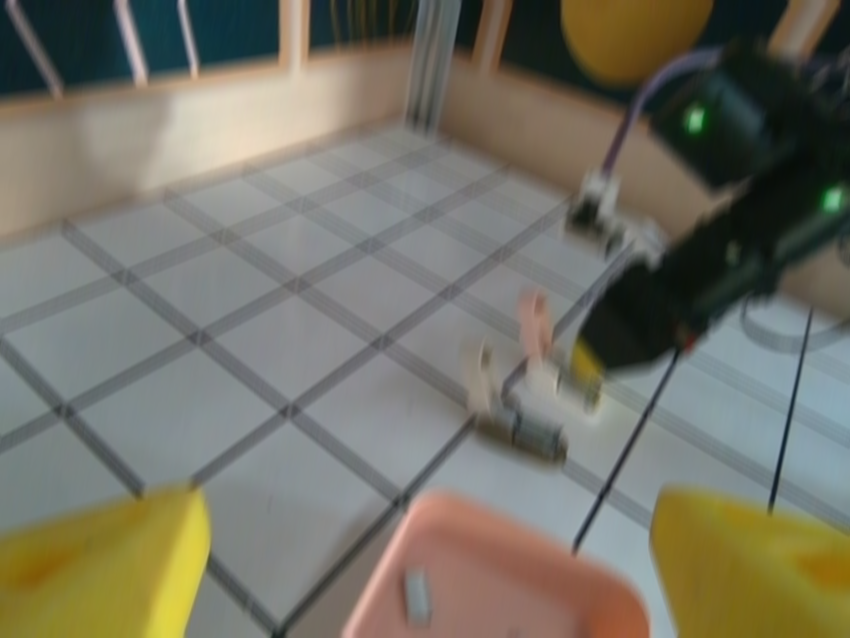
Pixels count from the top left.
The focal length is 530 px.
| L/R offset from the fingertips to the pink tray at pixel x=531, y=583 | Right: 6.0 cm |
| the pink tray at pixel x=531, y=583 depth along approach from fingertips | 13.0 cm |
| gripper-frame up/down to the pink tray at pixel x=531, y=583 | Down: 19.2 cm |
